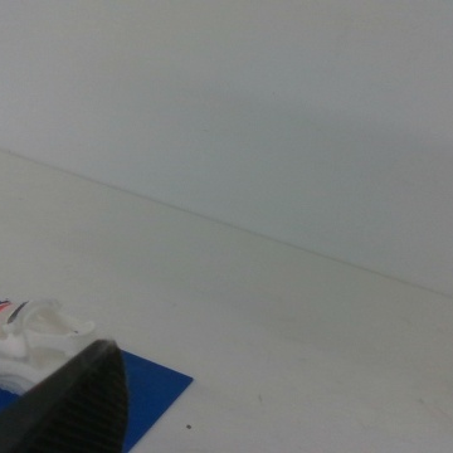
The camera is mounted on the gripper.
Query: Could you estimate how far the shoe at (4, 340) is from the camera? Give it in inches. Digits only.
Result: 14.0
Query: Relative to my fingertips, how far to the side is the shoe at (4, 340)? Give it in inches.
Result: 6.7 left
